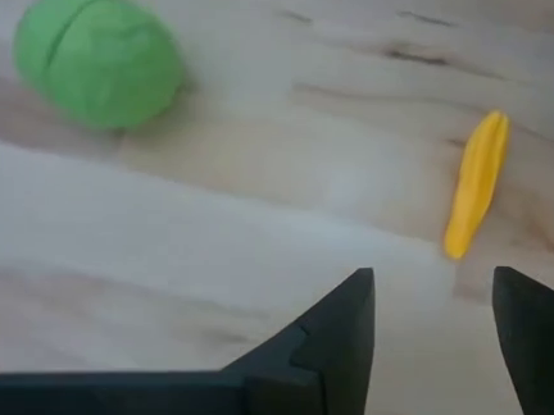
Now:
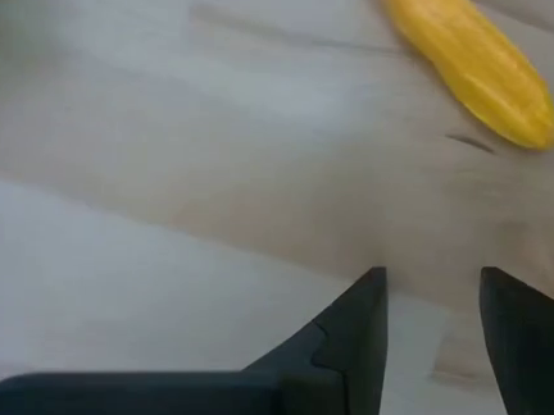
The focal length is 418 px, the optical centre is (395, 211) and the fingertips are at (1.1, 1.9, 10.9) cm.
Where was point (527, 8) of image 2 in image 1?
[479, 66]
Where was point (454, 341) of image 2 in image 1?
[468, 271]
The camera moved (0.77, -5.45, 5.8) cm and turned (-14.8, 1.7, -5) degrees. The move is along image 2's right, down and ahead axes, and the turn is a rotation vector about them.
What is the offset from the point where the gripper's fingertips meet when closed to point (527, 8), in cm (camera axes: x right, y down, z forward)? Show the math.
In image 1: (479, 66)
Lens distortion: small
Corrected for the turn = (479, 66) rotated by (14.8, -1.7, 5) degrees = (496, -60)
Parallax in y = -60 − 8 = -68 px
Pixels from centre = -60 − 211 = -271 px
Depth = (focal length × move down − pixels from centre × move ahead) / parallax = (418 × (-5.45) − (-271) × 5.8) / (-68) = (-2278.1 − (-1571.8)) / (-68) = -706.3 / (-68) = 10.4 cm
Right of the camera = (x − centre x) × depth / focal length = (527 − 395) × 10.4 / 418 = 3.3 cm
Down from the camera = (y − centre y) × depth / focal length = (8 − 211) × 10.4 / 418 = -5.1 cm
From the fingertips = (right, down, depth) − fingertips = (3.3, -5.1, 10.4) − (1.1, 1.9, 10.9) = (2.2, -7.0, -0.5) cm
Would closing now pinch that exact spot? no
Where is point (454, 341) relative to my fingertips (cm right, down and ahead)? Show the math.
In image 1: (468, 271)
Lens distortion: small
Corrected for the turn = (468, 271) rotated by (14.8, -1.7, 5) degrees = (454, 168)
Parallax in y = 168 − 341 = -173 px
Pixels from centre = 168 − 211 = -43 px
Depth = (focal length × move down − pixels from centre × move ahead) / parallax = (418 × (-5.45) − (-43) × 5.8) / (-173) = (-2278.1 − (-249.4)) / (-173) = -2028.7 / (-173) = 11.7 cm
Right of the camera = (x − centre x) × depth / focal length = (454 − 395) × 11.7 / 418 = 1.7 cm
Down from the camera = (y − centre y) × depth / focal length = (341 − 211) × 11.7 / 418 = 3.6 cm
From the fingertips = (right, down, depth) − fingertips = (1.7, 3.6, 11.7) − (1.1, 1.9, 10.9) = (0.6, 1.7, 0.8) cm
Would closing now pinch that exact spot? no
